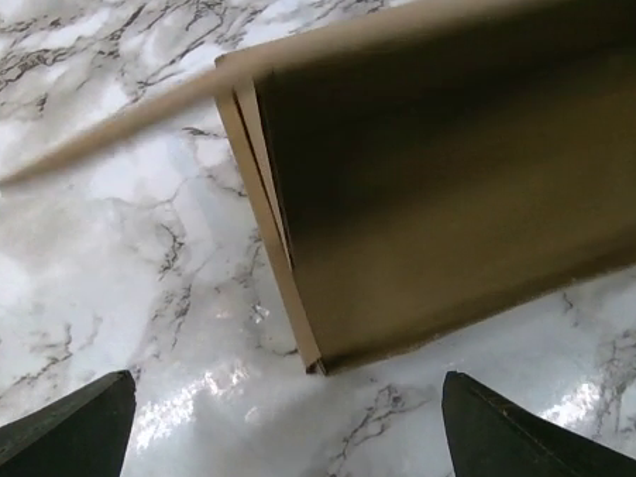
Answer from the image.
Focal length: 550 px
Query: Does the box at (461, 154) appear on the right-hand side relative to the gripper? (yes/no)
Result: yes
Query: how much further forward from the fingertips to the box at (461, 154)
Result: 105 millimeters
